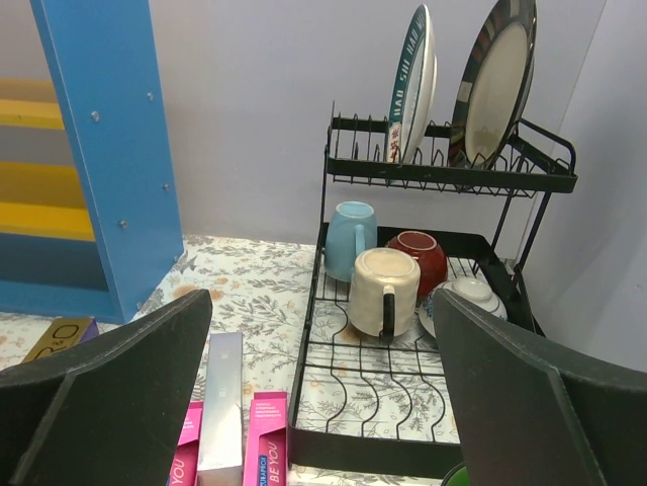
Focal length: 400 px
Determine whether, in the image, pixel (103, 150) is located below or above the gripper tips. above
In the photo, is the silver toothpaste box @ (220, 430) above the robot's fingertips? no
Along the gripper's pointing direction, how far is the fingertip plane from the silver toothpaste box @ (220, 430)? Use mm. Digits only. 24
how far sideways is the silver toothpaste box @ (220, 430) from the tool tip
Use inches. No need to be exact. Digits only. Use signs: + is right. -4
